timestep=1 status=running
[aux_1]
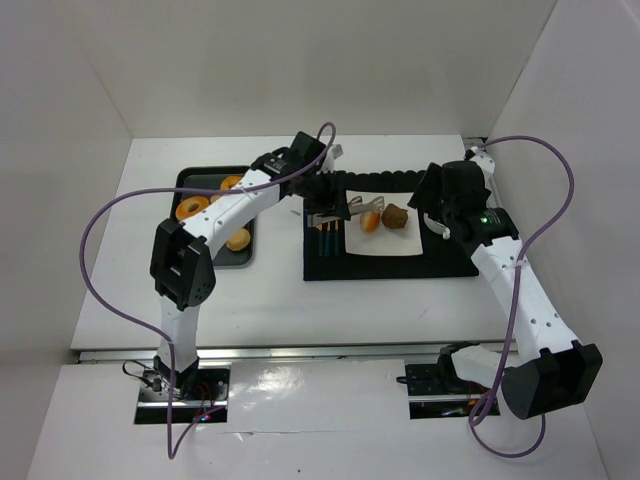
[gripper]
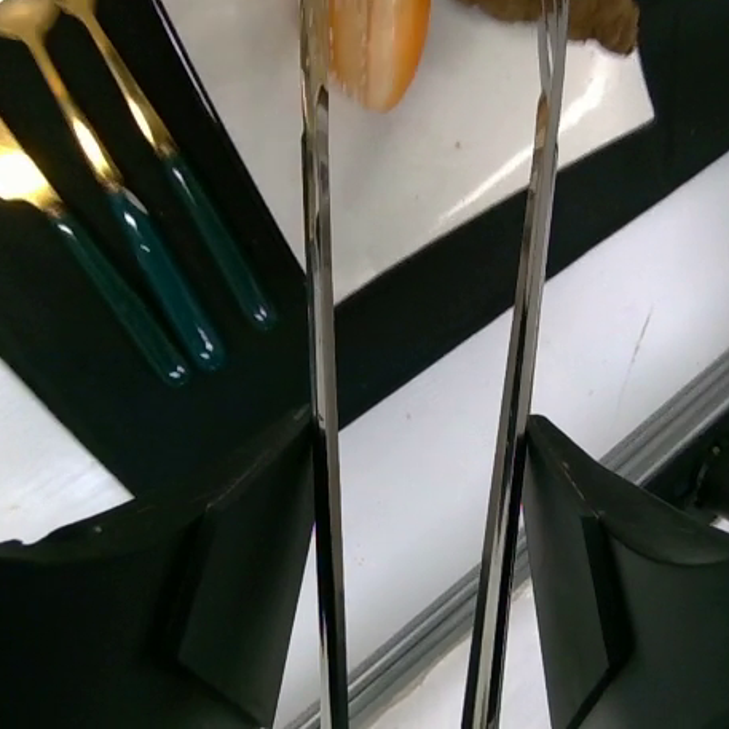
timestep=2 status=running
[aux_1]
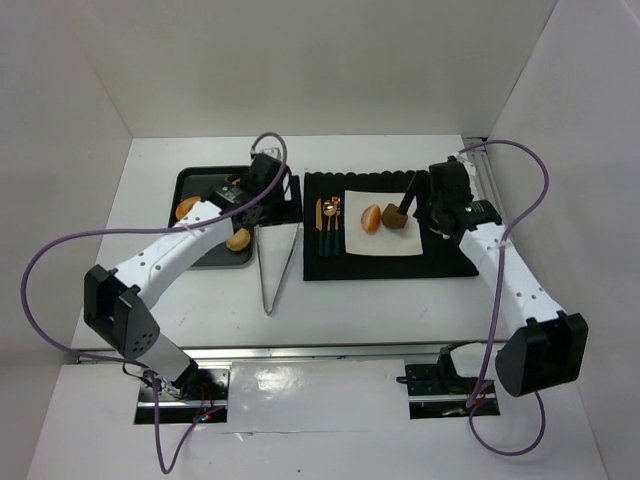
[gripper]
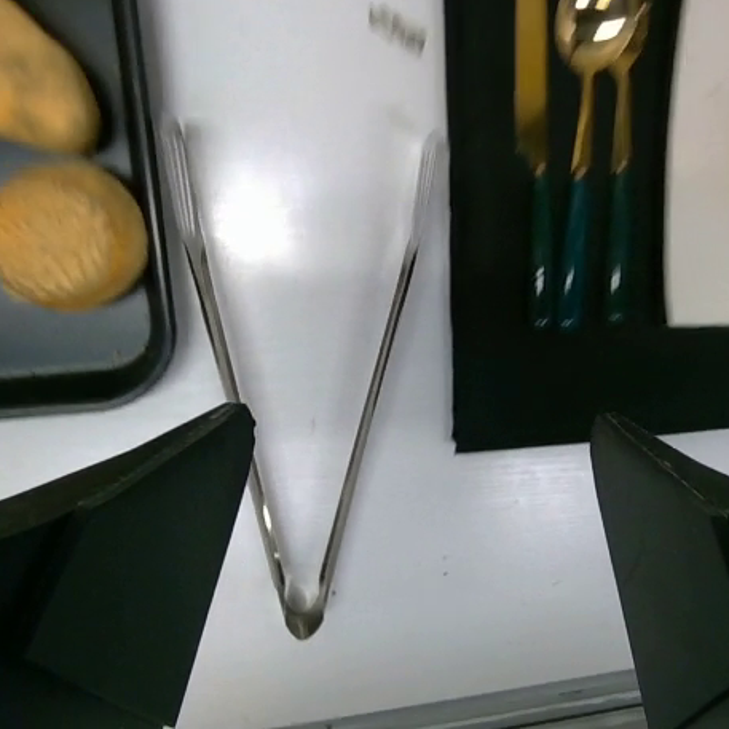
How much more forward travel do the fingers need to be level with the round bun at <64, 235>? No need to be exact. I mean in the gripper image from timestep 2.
12 centimeters
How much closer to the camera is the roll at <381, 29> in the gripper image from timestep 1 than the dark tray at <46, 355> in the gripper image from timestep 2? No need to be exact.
9 centimeters
